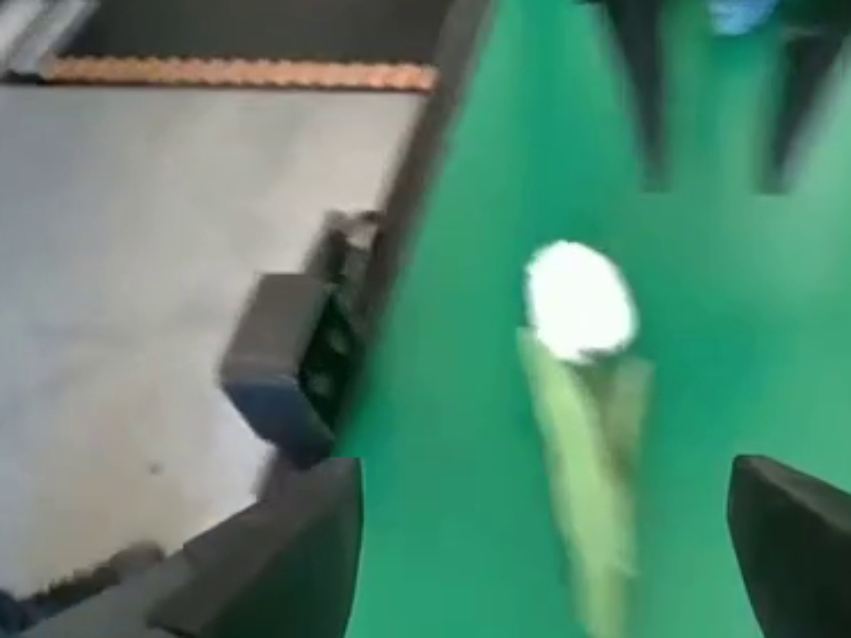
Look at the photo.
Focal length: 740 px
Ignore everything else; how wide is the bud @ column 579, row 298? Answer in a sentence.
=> The width of the bud @ column 579, row 298 is 0.040 meters.
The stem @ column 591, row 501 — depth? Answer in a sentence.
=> The distance between the lens and the stem @ column 591, row 501 is 0.250 meters.
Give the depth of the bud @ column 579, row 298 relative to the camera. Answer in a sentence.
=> The bud @ column 579, row 298 is at a depth of 0.273 meters.
